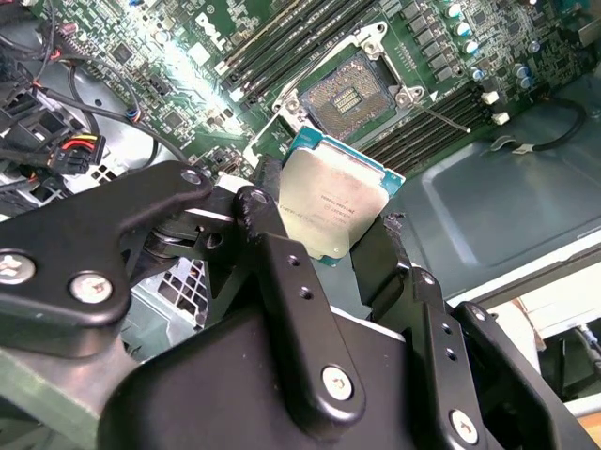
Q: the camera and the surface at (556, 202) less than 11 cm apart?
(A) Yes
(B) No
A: B
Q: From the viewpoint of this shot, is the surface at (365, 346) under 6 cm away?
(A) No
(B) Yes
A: A
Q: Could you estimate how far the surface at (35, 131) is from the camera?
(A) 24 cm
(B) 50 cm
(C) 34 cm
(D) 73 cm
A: A
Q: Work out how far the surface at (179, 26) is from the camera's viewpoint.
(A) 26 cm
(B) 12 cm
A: A
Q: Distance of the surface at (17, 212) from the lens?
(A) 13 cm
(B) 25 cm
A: B
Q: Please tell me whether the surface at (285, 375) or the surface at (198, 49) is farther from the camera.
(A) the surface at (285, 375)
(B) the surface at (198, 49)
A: B
